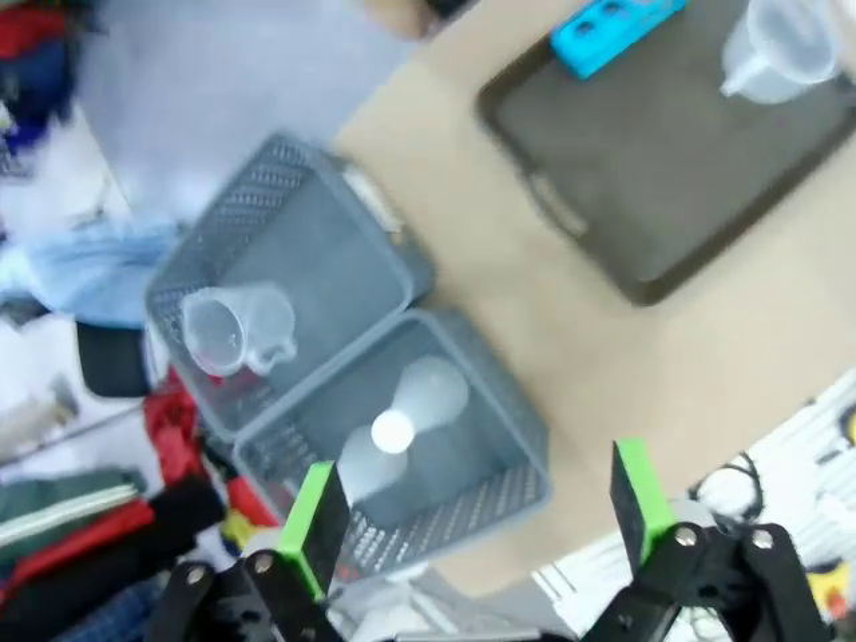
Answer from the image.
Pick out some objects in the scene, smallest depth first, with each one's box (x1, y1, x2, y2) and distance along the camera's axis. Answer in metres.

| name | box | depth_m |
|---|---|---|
| clear plastic cup | [721, 0, 837, 104] | 0.378 |
| blue plastic block | [551, 0, 686, 79] | 0.387 |
| dark gray tray | [477, 0, 856, 305] | 0.455 |
| white light bulb | [376, 356, 469, 433] | 0.500 |
| clear plastic cup | [182, 284, 297, 377] | 0.570 |
| gray plastic basket | [234, 310, 551, 579] | 0.574 |
| gray plastic basket | [147, 134, 433, 440] | 0.582 |
| black cable | [687, 452, 765, 532] | 0.604 |
| red cloth | [0, 500, 155, 601] | 1.073 |
| light blue cloth | [0, 219, 181, 329] | 1.192 |
| red cloth | [226, 477, 280, 527] | 1.584 |
| red cloth | [143, 370, 206, 487] | 1.602 |

